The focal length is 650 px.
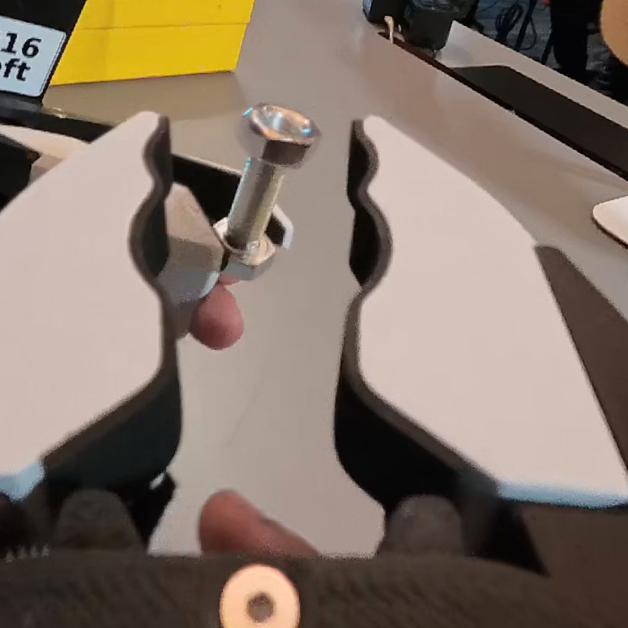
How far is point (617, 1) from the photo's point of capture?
43.9cm

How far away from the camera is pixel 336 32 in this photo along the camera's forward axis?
748 mm

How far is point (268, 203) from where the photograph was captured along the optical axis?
154 millimetres

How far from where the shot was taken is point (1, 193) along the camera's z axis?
0.613ft
